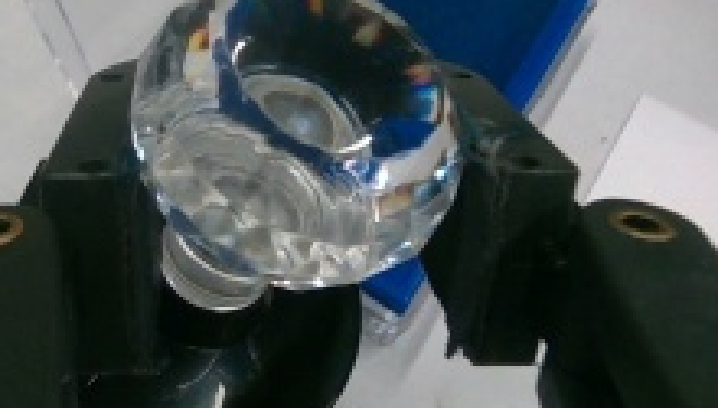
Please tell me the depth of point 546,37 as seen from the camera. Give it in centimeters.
Around 21.9 cm.
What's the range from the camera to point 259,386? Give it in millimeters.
Around 100 mm.
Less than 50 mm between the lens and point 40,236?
No.
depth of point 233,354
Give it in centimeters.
Around 10.0 cm.
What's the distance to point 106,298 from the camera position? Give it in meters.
Around 0.080 m.
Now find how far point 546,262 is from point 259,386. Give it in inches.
Around 1.7 in.
